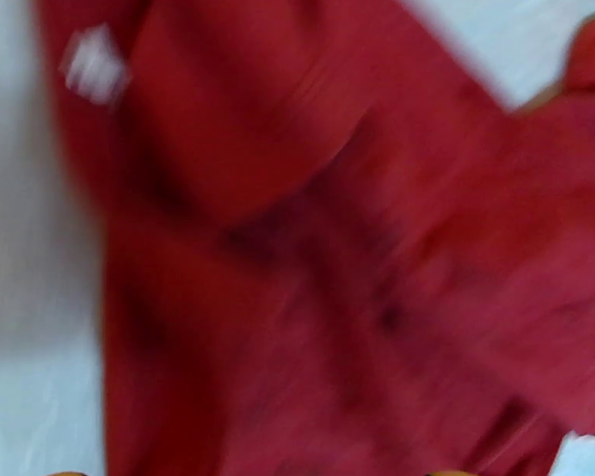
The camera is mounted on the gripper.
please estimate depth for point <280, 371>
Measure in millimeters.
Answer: Point <280, 371> has a depth from the camera of 188 mm.
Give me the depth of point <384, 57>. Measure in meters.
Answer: The camera is separated from point <384, 57> by 0.221 m.
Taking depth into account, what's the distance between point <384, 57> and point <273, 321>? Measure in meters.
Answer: The straight-line distance between point <384, 57> and point <273, 321> is 0.127 m.
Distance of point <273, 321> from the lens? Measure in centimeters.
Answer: Point <273, 321> lies at roughly 18.2 cm from the camera.
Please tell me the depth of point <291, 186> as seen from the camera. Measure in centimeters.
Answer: Seen from the camera, point <291, 186> lies at a depth of 16.8 cm.
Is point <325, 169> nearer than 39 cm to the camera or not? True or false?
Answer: True
